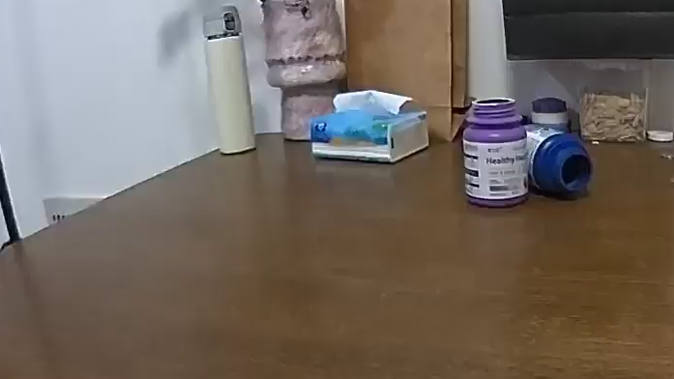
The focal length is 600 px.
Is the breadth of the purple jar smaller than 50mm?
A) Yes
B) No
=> B
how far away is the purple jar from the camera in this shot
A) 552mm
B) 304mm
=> A
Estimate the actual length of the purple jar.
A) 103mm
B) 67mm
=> A
